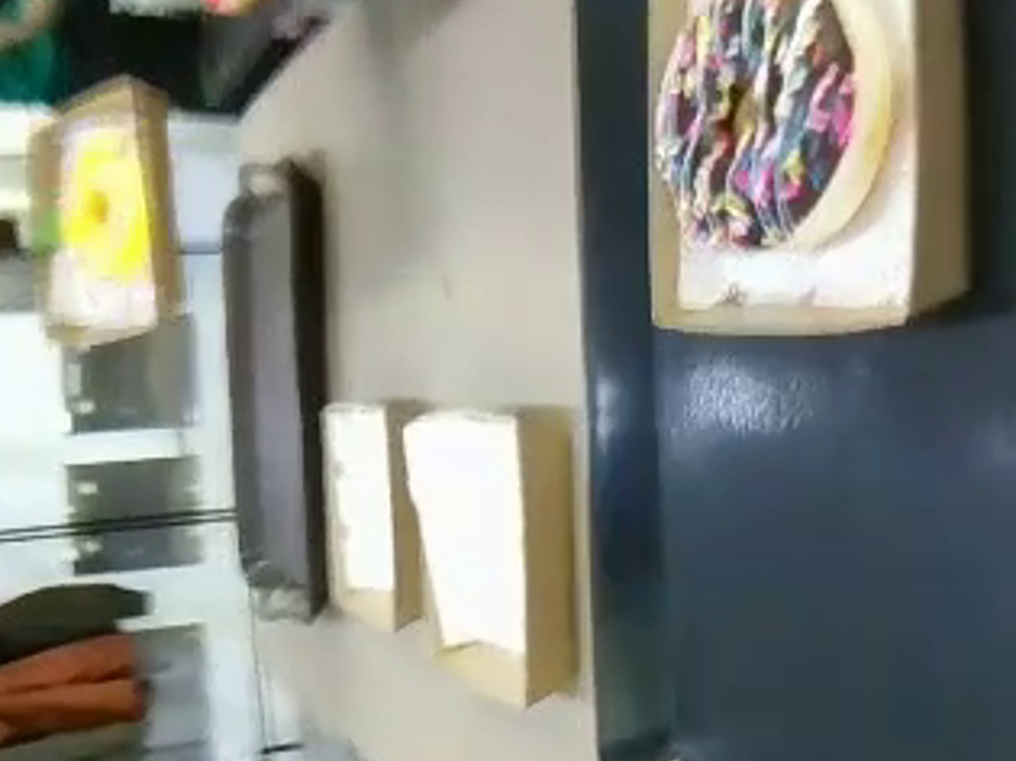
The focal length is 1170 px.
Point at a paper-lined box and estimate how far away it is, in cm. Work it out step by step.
Position in the image: (491, 472)
Edges: (487, 410), (493, 697)
Apparent size = √((493 − 487)² + (697 − 410)²) = 287 px
True size ≈ 16.1 cm
Distance from the camera = focal length × true size ÷ apparent size = 1170 × 16.1 ÷ 287 = 65.6 cm
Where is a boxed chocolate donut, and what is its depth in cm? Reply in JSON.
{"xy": [807, 95], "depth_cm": 32.6}
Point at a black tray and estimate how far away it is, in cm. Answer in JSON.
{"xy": [898, 562], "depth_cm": 36.8}
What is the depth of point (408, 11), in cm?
71.8
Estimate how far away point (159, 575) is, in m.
4.234
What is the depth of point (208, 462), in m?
4.357
